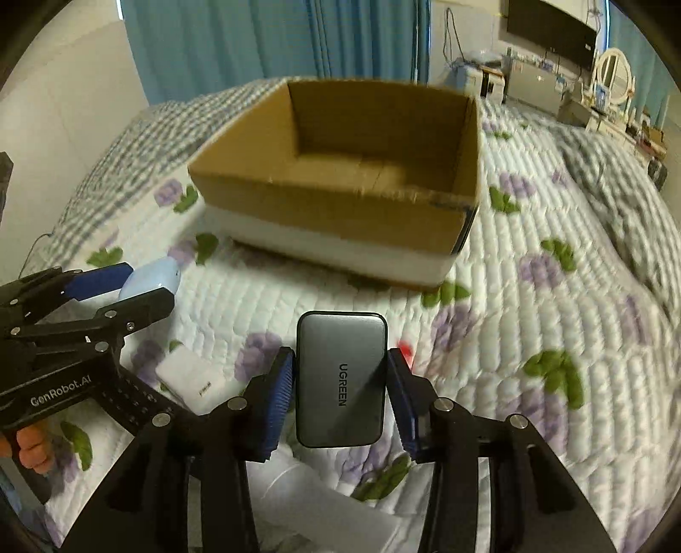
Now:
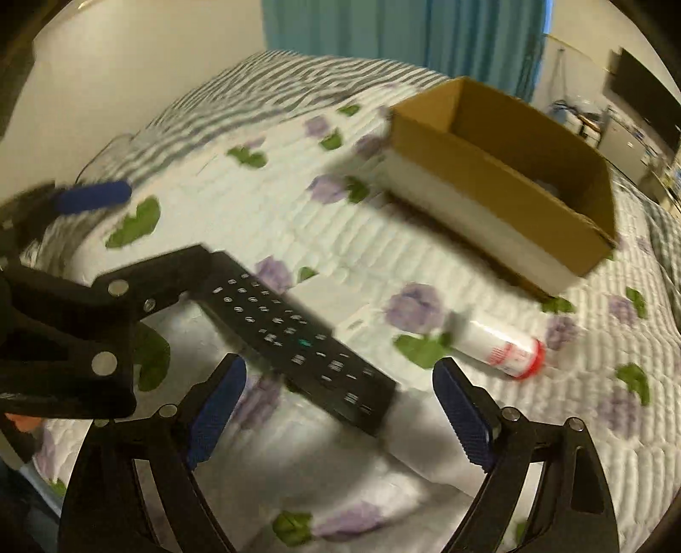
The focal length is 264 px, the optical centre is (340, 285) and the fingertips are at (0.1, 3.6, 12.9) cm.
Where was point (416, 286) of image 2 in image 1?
[254, 336]
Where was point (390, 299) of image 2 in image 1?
[238, 354]
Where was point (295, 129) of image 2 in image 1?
[147, 206]
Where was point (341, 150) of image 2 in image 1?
[195, 206]
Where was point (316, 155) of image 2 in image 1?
[172, 222]
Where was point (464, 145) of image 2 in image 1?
[249, 178]
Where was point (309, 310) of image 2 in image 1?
[171, 383]
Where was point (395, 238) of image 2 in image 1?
[234, 290]
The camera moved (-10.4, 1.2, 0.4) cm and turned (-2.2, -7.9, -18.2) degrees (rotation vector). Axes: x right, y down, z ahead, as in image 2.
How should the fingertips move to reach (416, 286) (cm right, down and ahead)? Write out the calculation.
Match in image 1: (254, 336)
Lens distortion: small
Corrected for the turn = (254, 336) rotated by (2.2, 7.9, 18.2) degrees = (283, 301)
Shift in x = 283 - 416 = -133 px
Pixels from centre = 283 - 340 = -57 px
Depth = (focal length * move right - pixels from centre * move ahead) / shift = (264 * (-10.4) - (-57) * 0.4) / (-133) = (-2745.6 - (-22.8)) / (-133) = -2722.8 / (-133) = 20.5 cm
Right of the camera ≈ 6.1 cm
Down from the camera ≈ 0.1 cm
Offset = (right, down, depth) - fingertips = (6.1, 0.1, 20.5) - (0.1, 3.6, 12.9) = (6.0, -3.5, 7.6) cm
Between the fingers? no
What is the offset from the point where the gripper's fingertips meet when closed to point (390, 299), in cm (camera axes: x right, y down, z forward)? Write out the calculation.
Match in image 1: (238, 354)
Lens distortion: too large to triangulate
Estimated depth ≈ 19.8 cm
Right of the camera = (x - centre x) * depth / focal length = (390 - 340) * 19.8 / 264 = 3.8 cm
Down from the camera = (y - centre y) * depth / focal length = (299 - 285) * 19.8 / 264 = 1.1 cm
Offset = (right, down, depth) - fingertips = (3.8, 1.1, 19.8) - (0.1, 3.6, 12.9) = (3.7, -2.5, 6.9) cm
Between the fingers? no
